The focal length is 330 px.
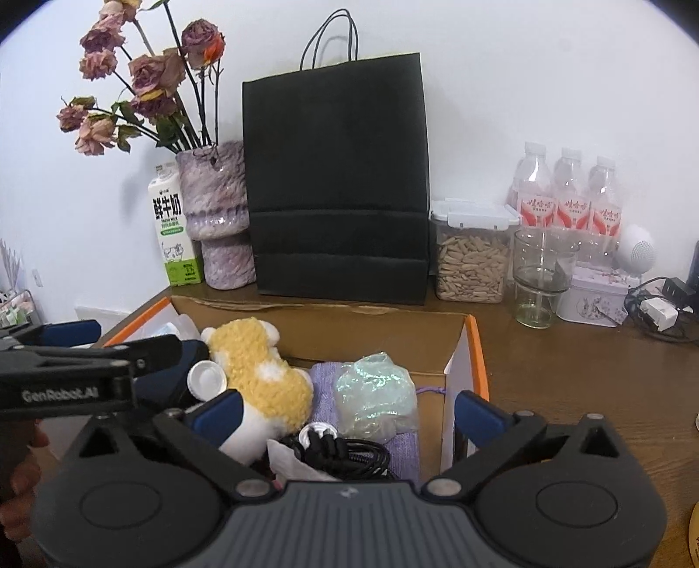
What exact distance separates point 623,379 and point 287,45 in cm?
66.1

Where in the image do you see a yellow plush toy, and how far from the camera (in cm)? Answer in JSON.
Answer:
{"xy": [262, 371], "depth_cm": 22.7}

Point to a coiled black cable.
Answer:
(349,454)

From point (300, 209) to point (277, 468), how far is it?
1.111 feet

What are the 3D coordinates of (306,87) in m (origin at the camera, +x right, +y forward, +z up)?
(-0.056, 0.336, 0.289)

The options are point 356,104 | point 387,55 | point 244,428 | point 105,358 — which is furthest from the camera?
point 387,55

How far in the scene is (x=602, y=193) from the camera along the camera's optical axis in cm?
35.0

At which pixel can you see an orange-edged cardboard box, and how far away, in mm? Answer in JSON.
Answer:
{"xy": [476, 349], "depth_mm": 217}

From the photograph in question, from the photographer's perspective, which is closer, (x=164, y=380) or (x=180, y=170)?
(x=164, y=380)

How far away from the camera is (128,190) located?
60.4 cm

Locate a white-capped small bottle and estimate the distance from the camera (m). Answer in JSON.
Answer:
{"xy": [206, 379], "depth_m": 0.219}

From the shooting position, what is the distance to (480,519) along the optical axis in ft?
0.148

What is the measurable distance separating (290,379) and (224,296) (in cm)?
32.8

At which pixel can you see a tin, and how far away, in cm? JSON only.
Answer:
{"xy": [594, 301], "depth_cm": 34.0}

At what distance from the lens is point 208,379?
220 mm

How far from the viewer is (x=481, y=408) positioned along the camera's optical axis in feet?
0.350

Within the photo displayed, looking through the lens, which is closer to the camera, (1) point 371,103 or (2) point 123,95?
(1) point 371,103

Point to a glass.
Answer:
(541, 279)

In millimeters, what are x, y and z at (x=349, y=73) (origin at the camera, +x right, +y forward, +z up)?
(-1, 312, 292)

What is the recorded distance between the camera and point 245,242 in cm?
50.0

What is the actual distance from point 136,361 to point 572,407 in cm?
33.5

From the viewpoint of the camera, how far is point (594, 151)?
1.138ft

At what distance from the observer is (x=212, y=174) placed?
1.359 feet
